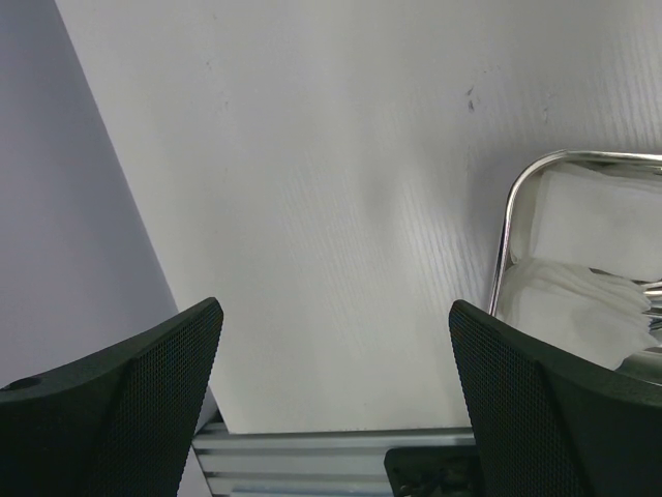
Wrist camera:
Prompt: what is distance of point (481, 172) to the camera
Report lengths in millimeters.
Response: 257 mm.

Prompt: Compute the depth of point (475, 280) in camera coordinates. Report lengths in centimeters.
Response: 28.0 cm.

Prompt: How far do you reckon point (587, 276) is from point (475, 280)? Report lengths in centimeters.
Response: 7.0 cm.

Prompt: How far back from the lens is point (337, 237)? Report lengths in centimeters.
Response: 30.3 cm.

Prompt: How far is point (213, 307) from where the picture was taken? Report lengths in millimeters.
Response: 140 mm.

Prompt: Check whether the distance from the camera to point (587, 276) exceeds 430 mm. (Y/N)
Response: N.

